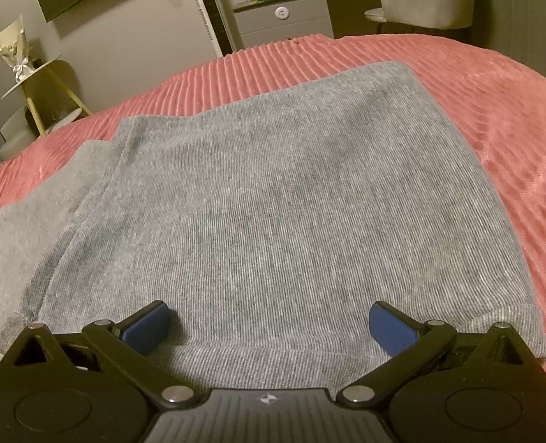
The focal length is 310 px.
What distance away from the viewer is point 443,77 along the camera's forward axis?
0.949ft

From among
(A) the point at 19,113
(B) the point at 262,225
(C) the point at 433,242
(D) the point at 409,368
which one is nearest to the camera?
(D) the point at 409,368

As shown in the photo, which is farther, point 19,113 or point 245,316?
point 19,113

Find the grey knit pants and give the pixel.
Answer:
[264,209]

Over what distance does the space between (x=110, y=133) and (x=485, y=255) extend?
1.507 ft

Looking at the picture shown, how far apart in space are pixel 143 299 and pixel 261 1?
1.362m

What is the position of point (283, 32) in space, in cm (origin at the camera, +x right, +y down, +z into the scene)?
(4.8, -82.6, 116.5)

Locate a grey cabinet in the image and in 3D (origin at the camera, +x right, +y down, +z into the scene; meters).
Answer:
(285, 20), at (0.053, -0.865, 1.122)

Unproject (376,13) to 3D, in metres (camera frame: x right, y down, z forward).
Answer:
(0.445, -0.906, 1.056)

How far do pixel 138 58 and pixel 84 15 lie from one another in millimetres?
506

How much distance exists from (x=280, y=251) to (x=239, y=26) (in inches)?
51.84

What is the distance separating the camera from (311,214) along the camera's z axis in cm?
18.0

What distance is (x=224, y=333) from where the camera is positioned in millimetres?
142

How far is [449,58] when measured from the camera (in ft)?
1.095

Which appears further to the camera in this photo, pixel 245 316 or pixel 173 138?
pixel 173 138

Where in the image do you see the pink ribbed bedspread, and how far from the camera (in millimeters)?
[511, 127], 206 millimeters

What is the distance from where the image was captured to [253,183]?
0.208m

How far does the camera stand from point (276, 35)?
1.173 metres

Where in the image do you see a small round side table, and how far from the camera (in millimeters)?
[33, 110], 1330 millimeters

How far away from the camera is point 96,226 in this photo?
0.210m

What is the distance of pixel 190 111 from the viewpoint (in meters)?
0.360
